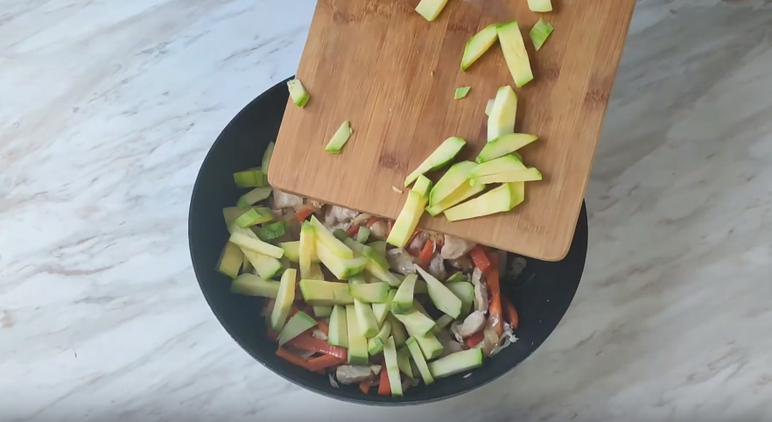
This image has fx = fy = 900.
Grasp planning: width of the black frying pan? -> Approx. 26.2cm.
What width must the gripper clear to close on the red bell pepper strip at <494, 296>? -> Approx. 0.8cm.
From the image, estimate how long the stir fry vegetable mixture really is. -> Approx. 20.8cm.
